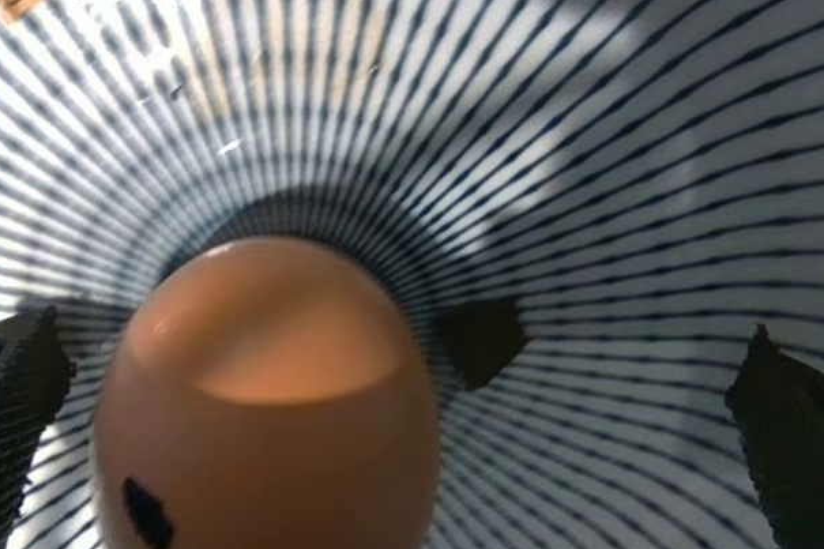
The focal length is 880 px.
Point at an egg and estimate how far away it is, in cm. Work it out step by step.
Location: (267, 457)
Edges: (93, 455), (440, 455)
Apparent span = 440 - 93 = 347 px
True span ≈ 4.1 cm
Distance from the camera = focal length · true span / apparent span = 880 · 4.1 / 347 = 10.4 cm
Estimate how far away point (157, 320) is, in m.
0.10
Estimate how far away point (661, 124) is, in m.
0.11
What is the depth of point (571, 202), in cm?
12.0
